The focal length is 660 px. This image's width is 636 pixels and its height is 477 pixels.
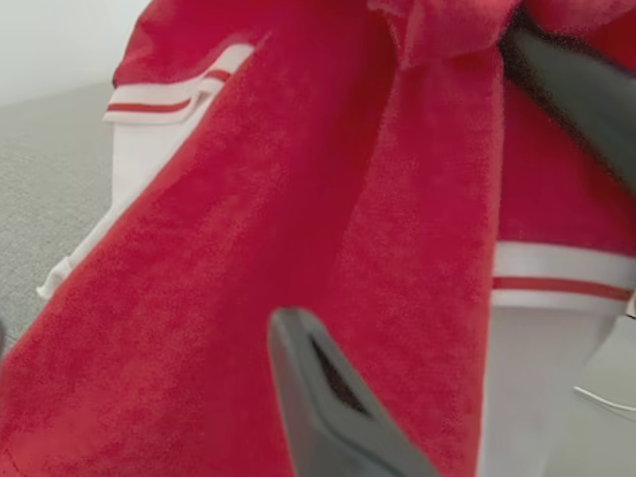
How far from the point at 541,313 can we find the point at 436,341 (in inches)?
1.84

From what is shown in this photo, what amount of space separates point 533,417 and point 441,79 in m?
0.102

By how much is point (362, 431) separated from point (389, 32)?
11.7cm

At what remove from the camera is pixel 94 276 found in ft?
0.581

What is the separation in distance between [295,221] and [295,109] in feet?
0.094

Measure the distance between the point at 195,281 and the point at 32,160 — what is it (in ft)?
1.344

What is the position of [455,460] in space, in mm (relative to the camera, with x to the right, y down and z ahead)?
(31, 52, 166)

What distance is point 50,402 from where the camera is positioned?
18.1cm

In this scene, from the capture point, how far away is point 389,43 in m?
0.174

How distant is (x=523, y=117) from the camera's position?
0.649 ft

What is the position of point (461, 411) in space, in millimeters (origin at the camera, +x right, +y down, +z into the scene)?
(33, 41, 168)

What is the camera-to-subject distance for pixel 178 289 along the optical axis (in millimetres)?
179

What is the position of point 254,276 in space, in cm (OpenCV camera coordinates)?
(-1.7, 1.0, 17.9)

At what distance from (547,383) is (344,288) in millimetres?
71

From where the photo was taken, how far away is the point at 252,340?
18.0 centimetres

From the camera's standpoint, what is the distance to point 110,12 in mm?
1045

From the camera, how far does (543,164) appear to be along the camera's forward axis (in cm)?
20.0

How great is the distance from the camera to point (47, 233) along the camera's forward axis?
1.470ft
